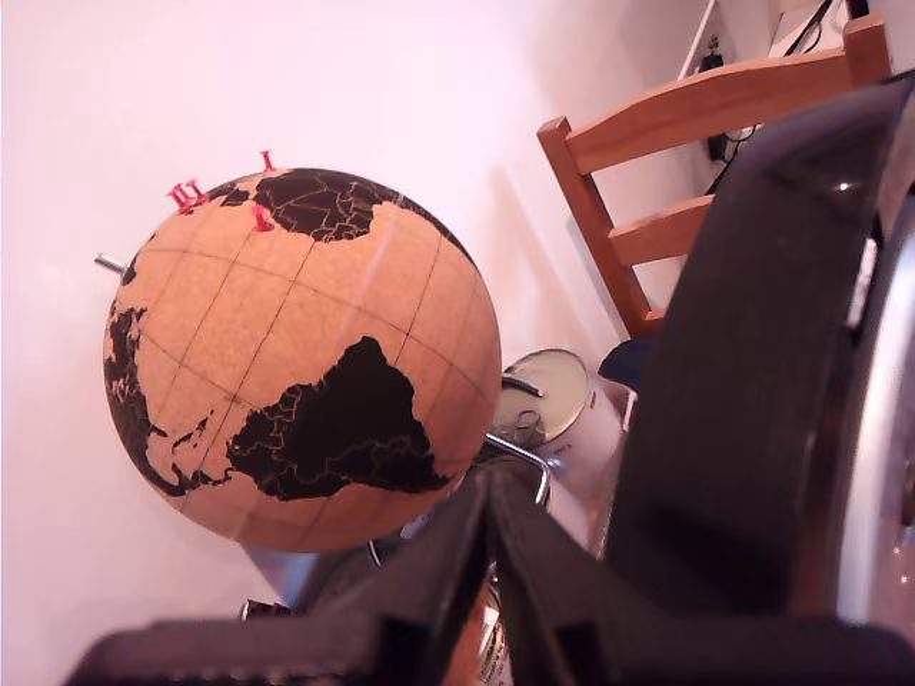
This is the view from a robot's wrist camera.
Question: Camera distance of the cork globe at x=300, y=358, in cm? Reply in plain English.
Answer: The z-distance from the camera to the cork globe at x=300, y=358 is 30.8 centimeters.

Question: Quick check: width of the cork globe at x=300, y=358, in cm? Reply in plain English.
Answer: The cork globe at x=300, y=358 is approximately 21.7 centimeters in width.

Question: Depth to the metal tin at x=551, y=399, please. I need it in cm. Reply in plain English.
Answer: In this image, the depth of the metal tin at x=551, y=399 is roughly 51.8 centimeters.

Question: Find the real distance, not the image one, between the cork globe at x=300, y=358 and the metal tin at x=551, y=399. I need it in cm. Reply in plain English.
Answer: The direct distance between the cork globe at x=300, y=358 and the metal tin at x=551, y=399 works out to 26.0 centimeters.

